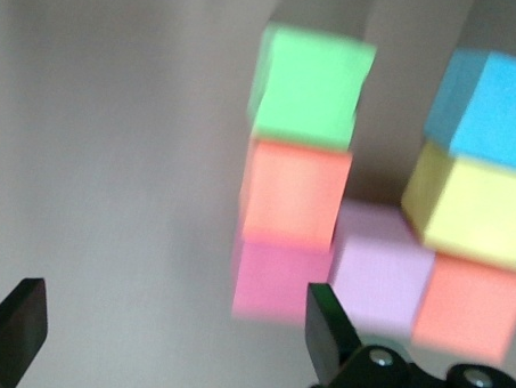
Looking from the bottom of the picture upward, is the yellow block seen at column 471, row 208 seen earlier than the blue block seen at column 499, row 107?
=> Yes
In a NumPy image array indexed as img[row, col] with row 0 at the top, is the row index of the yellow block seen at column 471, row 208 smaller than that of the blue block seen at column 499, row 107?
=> No
